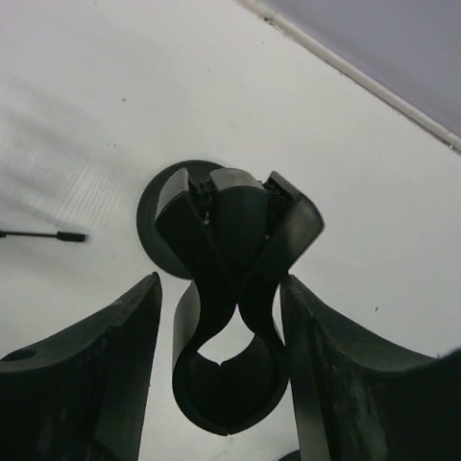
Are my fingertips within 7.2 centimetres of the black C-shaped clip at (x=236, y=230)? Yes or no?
yes
